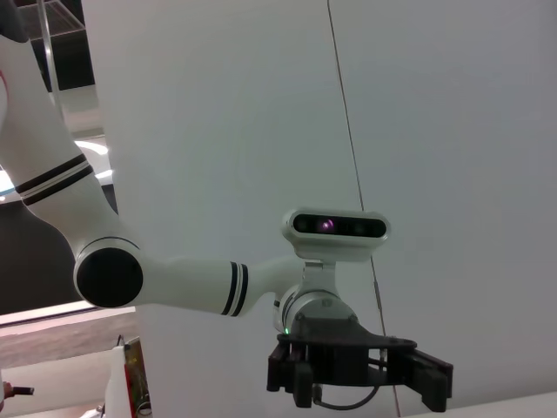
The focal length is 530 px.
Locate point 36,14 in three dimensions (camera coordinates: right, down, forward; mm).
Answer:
(-1840, -1461, 3956)

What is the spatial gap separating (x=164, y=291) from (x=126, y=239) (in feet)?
0.221

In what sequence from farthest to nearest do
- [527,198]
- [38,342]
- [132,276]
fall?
[38,342] → [527,198] → [132,276]

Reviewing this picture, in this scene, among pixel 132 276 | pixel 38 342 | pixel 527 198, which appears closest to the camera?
pixel 132 276

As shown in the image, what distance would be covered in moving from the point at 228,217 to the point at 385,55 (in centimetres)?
36.6

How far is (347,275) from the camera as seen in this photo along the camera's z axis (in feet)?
2.769

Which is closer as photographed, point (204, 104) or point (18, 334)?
point (204, 104)

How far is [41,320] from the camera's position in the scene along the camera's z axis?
466.2 cm

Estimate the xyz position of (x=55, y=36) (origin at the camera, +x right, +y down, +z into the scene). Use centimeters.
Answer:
(-169.4, -129.2, 393.6)

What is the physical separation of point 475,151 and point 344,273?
0.286 meters

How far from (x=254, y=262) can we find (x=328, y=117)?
0.868ft

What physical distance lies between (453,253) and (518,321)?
0.144 m

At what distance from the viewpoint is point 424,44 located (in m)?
0.857

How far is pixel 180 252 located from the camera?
85.2 centimetres

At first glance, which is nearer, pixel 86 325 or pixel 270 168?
pixel 270 168

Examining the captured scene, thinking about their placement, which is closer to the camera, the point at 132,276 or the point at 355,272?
the point at 132,276

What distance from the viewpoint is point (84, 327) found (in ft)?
14.870

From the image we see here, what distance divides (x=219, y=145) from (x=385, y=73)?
29.4 centimetres

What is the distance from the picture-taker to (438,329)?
0.838m

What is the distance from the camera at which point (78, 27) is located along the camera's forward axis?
3839 millimetres

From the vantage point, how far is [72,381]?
3.375 meters

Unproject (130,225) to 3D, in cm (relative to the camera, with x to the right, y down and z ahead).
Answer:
(-24.9, 2.5, 85.8)

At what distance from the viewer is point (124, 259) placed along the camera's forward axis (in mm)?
525
